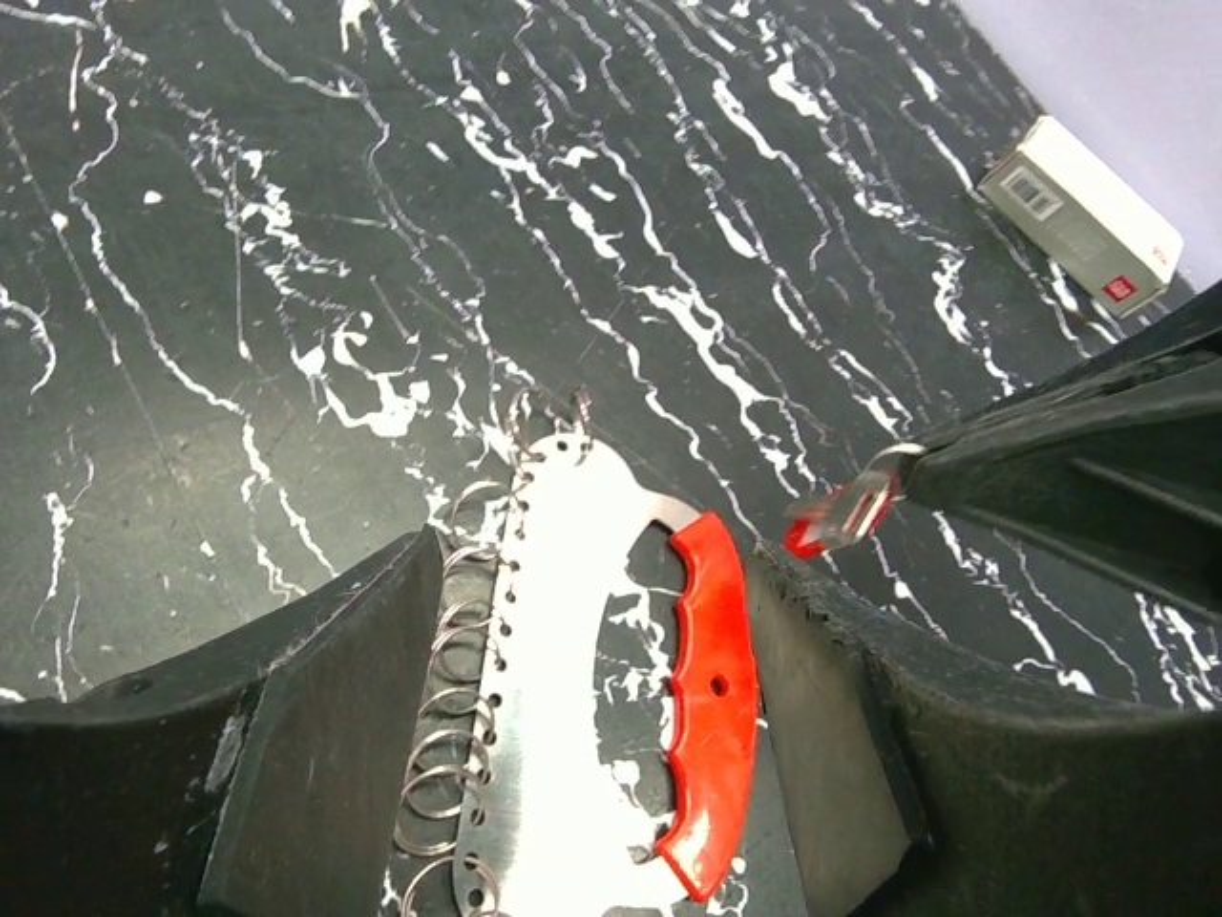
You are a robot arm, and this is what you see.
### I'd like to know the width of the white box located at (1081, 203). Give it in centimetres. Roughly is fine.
6 cm

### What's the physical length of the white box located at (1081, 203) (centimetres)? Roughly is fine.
11 cm

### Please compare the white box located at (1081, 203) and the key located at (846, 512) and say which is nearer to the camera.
the key

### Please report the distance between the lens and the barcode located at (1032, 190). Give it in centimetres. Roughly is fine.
42 cm

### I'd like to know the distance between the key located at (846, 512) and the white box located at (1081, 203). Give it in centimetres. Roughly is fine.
33 cm

